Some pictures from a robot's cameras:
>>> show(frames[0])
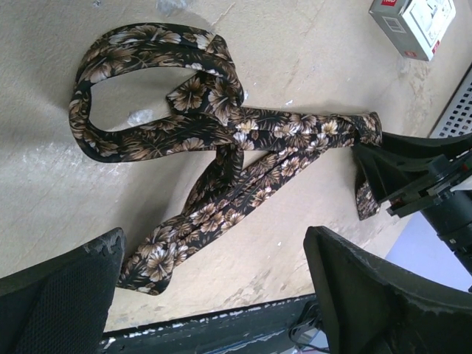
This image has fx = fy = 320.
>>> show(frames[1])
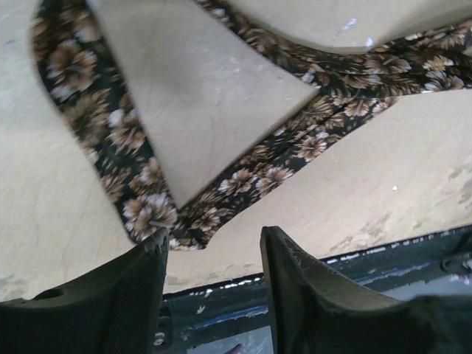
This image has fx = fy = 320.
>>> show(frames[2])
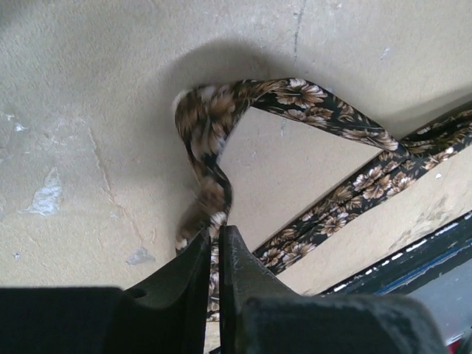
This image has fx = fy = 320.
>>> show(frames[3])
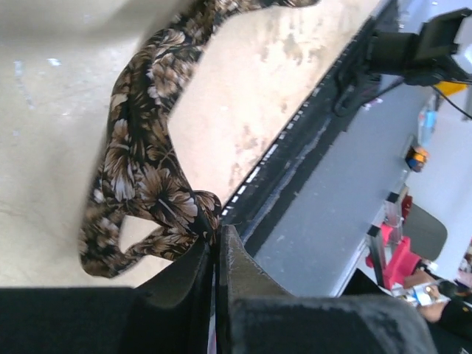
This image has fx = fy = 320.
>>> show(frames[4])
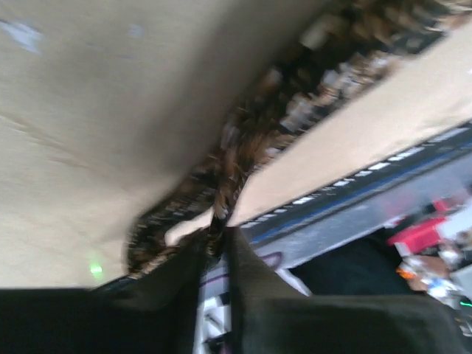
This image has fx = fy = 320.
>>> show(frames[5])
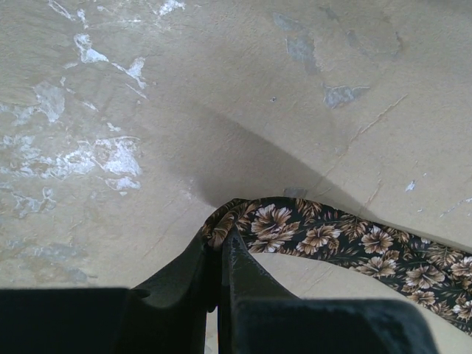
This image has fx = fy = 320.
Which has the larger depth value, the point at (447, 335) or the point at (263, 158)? The point at (447, 335).
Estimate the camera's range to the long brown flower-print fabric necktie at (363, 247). About 8.9 in.
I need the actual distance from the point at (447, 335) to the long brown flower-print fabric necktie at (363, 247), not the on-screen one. About 5.8 in.
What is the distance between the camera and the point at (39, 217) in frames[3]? About 9.2 in.
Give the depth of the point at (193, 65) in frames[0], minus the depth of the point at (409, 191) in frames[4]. -11.4 in.
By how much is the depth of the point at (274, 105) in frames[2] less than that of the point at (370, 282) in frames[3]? 32.1 in.
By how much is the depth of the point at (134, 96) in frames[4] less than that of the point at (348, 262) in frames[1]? 11.1 in.
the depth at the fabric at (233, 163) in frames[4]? About 4.7 in.
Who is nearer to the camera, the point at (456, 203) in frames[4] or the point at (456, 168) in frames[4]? The point at (456, 168) in frames[4].
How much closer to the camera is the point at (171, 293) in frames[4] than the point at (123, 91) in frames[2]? 2.4 in.
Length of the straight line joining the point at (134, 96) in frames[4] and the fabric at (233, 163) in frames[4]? About 1.8 in.
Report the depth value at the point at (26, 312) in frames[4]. About 1.3 in.
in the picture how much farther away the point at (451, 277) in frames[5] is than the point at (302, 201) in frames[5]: About 1.6 in.
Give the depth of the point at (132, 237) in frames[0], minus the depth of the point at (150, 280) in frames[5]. 5.9 in.
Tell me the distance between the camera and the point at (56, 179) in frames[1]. About 7.2 in.
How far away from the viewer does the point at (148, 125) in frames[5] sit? About 7.2 in.
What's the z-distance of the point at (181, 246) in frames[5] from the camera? About 8.4 in.
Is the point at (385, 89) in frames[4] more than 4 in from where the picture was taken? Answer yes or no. Yes.
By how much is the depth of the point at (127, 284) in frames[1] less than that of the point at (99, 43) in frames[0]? 2.5 in.
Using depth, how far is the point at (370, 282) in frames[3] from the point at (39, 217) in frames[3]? About 38.4 in.
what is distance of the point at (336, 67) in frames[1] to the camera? About 7.0 in.
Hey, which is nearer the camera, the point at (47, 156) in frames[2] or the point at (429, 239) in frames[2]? The point at (47, 156) in frames[2].
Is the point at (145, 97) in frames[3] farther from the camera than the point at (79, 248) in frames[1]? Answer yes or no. No.
